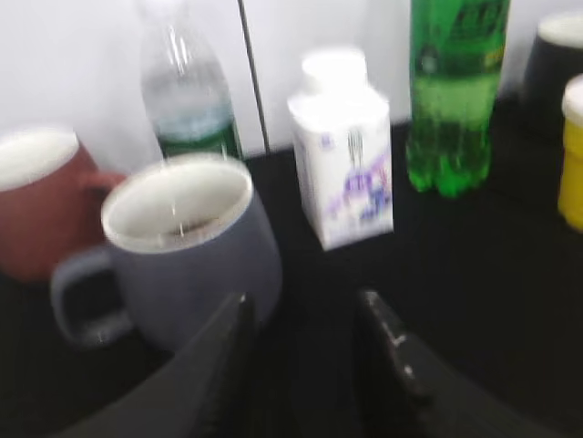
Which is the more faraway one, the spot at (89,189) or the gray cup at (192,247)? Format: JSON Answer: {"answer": "spot at (89,189)"}
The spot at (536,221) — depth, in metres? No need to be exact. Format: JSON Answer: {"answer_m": 0.29}
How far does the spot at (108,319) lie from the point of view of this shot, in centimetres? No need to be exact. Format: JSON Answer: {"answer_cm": 26}
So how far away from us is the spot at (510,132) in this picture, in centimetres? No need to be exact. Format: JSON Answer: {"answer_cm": 39}
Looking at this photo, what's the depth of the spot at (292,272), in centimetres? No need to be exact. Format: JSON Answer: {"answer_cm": 28}
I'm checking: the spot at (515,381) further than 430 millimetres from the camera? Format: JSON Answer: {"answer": false}
